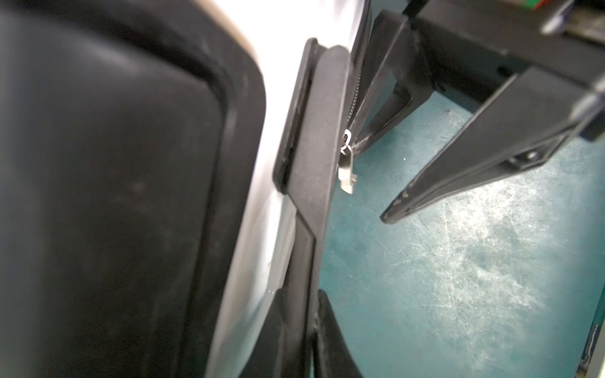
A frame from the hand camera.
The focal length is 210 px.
The point at (517, 191) sits 19.7cm from the camera.
The distance between the lens and the point at (415, 251) is 22.3cm.
The depth of the point at (526, 279) is 19.6cm.
Relative to the camera, the point at (382, 187) sits at a depth of 23.1cm.
